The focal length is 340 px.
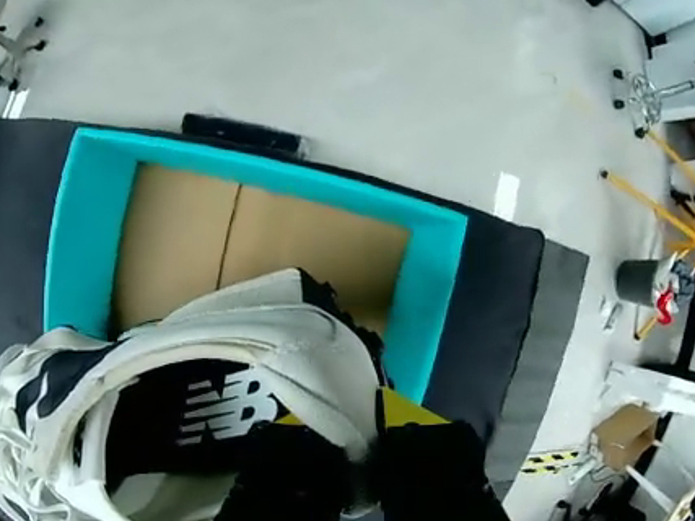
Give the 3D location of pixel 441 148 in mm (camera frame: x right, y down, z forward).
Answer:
(357, -428, 1225)

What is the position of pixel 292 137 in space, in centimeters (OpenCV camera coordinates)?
(-18.1, -39.7, 104.8)

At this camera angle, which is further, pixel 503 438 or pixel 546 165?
pixel 546 165

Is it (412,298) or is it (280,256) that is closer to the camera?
(412,298)

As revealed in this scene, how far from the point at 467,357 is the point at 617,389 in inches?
66.24

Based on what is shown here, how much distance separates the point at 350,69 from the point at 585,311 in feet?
4.985

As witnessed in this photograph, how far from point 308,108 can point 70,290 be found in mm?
1070

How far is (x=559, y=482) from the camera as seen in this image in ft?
4.683

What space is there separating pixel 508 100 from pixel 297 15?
0.962 meters

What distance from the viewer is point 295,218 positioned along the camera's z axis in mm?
391

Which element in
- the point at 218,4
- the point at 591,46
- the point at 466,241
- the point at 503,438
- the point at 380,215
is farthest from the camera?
the point at 591,46

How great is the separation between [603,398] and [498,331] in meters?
1.689

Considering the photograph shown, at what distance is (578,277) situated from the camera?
0.460m

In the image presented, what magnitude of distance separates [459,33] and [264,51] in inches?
32.98

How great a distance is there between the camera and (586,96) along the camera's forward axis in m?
1.307

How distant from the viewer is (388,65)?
3.870ft

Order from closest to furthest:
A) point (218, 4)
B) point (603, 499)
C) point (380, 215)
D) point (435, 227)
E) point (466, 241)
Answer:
1. point (435, 227)
2. point (380, 215)
3. point (466, 241)
4. point (218, 4)
5. point (603, 499)

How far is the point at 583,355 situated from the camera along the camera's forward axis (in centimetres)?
137.6

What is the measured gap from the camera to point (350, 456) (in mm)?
81

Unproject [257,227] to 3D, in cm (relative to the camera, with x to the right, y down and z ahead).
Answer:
(-10.4, -3.9, 38.6)

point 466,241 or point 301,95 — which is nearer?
point 466,241

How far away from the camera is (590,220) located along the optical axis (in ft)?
4.389

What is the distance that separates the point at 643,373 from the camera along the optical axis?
1181mm
